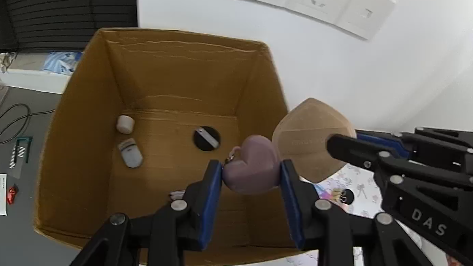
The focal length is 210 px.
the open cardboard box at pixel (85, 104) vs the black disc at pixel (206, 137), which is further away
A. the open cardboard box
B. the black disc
B

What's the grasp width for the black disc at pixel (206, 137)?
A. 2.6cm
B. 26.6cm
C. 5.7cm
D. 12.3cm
C

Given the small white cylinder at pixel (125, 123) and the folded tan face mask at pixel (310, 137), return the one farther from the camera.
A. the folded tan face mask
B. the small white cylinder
B

